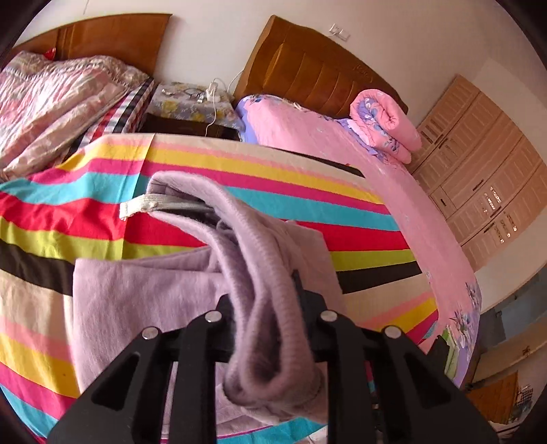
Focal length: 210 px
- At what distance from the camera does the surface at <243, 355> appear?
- 6.4cm
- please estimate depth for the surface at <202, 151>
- 40.3cm
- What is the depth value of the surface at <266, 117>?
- 98.9cm
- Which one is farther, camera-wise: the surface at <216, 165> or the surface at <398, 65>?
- the surface at <398, 65>
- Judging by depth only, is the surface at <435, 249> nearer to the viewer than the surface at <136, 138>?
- no
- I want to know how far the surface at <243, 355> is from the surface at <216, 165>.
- 38.3cm
